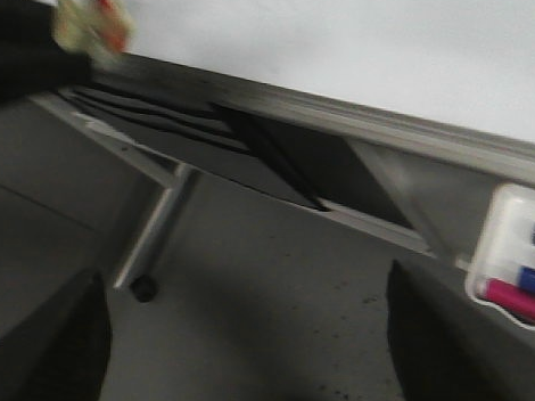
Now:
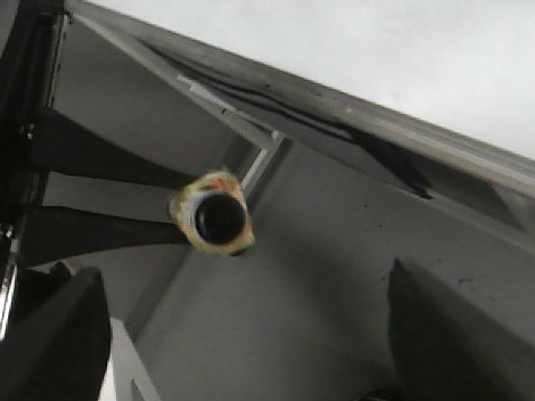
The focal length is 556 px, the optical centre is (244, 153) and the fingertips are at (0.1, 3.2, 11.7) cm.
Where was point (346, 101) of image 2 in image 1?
[231, 84]
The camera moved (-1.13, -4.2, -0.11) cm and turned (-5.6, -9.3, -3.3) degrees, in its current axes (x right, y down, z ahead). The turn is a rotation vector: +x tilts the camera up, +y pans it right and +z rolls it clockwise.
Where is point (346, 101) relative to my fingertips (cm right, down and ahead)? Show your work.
In image 1: (231, 84)
Lens distortion: small
Corrected for the turn = (231, 84) rotated by (5.6, 9.3, 3.3) degrees = (328, 29)
Disparity in y = 29 − 101 = -72 px
Pixels from centre = 29 − 153 = -124 px
Depth = (focal length × move down − pixels from centre × move ahead) / disparity = (556 × (-4.2) − (-124) × (-0.11)) / (-72) = (-2335.2 − 13.64) / (-72) = -2348.84 / (-72) = 32.6 cm
Right of the camera = (x − centre x) × depth / focal length = (346 − 244) × 32.6 / 556 = 6.0 cm
Down from the camera = (y − centre y) × depth / focal length = (101 − 153) × 32.6 / 556 = -3.0 cm
Offset = (right, down, depth) − fingertips = (6.0, -3.0, 32.6) − (0.1, 3.2, 11.7) = (5.9, -6.2, 20.9) cm
Between the fingers? no
